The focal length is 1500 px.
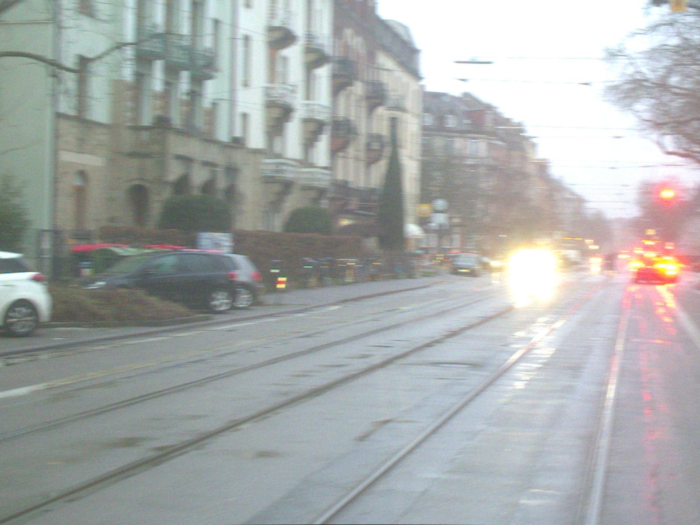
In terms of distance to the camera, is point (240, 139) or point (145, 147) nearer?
point (145, 147)

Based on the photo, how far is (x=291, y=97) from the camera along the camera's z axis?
2728 inches

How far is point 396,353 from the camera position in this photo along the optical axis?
21796 mm

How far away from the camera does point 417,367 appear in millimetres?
19352

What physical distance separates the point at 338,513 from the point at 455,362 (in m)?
11.9

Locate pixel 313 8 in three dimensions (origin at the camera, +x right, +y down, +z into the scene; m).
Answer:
(-1.89, -12.84, 76.45)

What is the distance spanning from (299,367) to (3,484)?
9.80 m

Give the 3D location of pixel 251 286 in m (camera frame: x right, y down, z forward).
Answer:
(-2.50, 0.61, 37.99)

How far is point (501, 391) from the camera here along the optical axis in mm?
16343

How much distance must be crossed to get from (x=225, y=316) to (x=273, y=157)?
37.5 meters

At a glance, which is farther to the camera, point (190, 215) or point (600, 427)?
point (190, 215)

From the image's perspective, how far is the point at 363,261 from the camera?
197 ft

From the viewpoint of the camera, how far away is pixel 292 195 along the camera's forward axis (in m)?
71.8

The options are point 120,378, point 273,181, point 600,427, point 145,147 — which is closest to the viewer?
point 600,427

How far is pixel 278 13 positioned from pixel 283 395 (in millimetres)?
55314

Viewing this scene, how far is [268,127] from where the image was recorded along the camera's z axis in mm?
68857

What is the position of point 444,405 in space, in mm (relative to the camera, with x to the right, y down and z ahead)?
(927, 1394, 14719)

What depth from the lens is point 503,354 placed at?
22.3m

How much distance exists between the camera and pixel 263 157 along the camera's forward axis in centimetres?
6871

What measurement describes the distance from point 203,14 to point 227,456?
4945cm

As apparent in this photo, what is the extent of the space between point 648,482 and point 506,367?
992cm

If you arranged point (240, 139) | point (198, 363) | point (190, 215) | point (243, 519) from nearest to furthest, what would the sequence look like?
1. point (243, 519)
2. point (198, 363)
3. point (190, 215)
4. point (240, 139)

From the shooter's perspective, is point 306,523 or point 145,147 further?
point 145,147
